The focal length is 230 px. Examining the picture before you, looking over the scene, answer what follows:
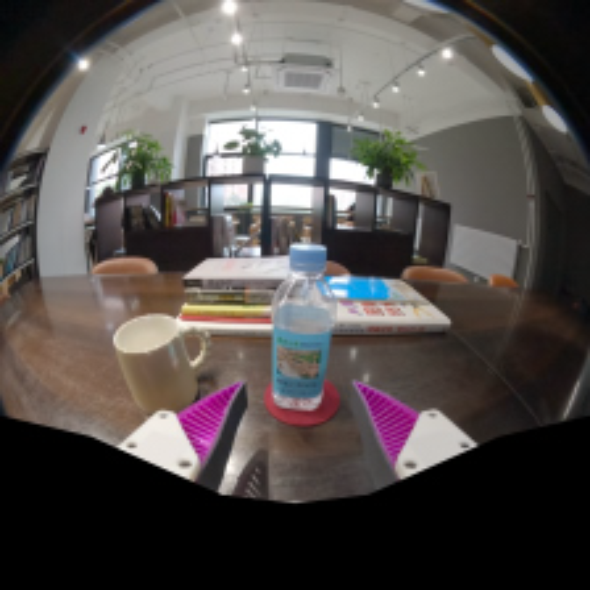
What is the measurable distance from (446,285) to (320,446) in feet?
2.609

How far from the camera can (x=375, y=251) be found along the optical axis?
154.3cm

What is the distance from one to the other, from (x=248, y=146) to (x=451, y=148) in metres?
4.085

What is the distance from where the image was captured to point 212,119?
460.0 centimetres

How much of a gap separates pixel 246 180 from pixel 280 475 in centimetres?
163.2

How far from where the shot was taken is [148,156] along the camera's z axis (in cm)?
125.7

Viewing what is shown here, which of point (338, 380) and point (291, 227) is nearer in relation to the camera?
point (338, 380)

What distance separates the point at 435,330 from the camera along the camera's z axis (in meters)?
0.400

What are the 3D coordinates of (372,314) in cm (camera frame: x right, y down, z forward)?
(14.3, 3.8, 41.2)

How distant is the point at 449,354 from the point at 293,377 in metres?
0.297

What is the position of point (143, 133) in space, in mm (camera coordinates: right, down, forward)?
(-4041, -4278, 3805)

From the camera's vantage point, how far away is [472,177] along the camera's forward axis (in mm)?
2624

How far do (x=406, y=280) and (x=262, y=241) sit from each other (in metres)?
0.965

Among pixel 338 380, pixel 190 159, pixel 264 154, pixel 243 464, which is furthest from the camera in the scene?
pixel 190 159

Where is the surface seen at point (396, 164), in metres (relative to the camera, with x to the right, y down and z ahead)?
(0.751, -0.968, 1.400)

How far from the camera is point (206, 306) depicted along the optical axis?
1.309ft

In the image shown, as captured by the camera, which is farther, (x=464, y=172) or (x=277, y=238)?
(x=464, y=172)

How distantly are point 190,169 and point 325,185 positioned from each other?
5.429m

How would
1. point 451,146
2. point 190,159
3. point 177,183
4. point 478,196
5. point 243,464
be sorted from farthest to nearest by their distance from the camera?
point 190,159 > point 451,146 > point 478,196 > point 177,183 > point 243,464

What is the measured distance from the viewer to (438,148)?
334.4 centimetres

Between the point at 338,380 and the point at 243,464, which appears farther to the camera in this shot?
the point at 338,380

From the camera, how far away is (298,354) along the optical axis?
20.5 cm

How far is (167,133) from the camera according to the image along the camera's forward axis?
3.971 metres
